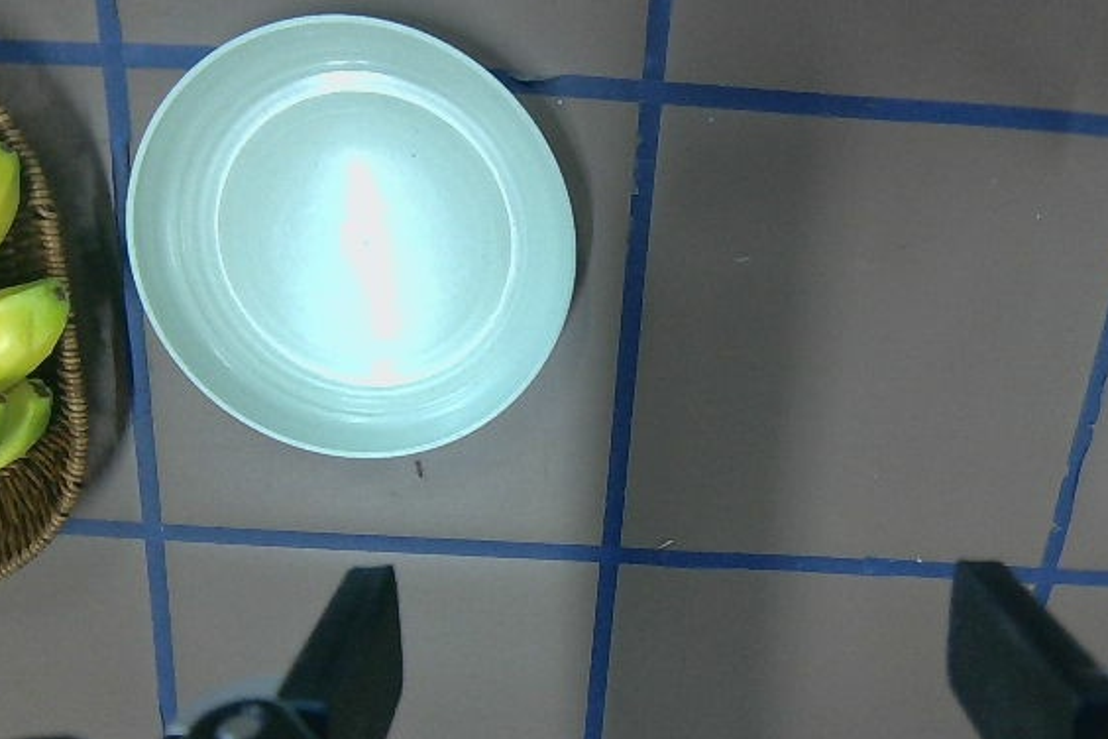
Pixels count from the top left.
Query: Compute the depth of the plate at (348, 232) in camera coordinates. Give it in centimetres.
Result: 42.2 cm
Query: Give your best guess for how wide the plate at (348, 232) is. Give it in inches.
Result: 7.7 in
